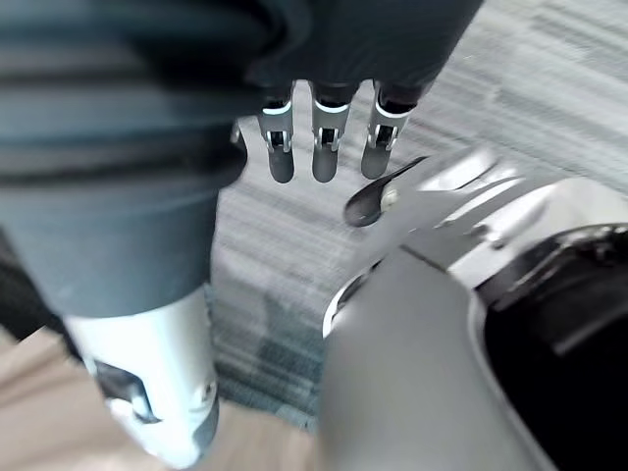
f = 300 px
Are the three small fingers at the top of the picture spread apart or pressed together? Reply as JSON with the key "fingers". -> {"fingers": "spread apart"}
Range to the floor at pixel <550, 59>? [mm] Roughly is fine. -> 507 millimeters.
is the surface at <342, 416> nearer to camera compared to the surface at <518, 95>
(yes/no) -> Yes.
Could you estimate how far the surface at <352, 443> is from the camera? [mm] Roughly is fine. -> 123 millimeters.
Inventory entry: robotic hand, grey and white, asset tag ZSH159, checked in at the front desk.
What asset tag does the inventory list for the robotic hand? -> The robotic hand is listed under asset tag ZSH159.
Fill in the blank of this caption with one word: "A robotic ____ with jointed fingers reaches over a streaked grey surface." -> Hand
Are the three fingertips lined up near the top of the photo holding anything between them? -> No, they're empty.
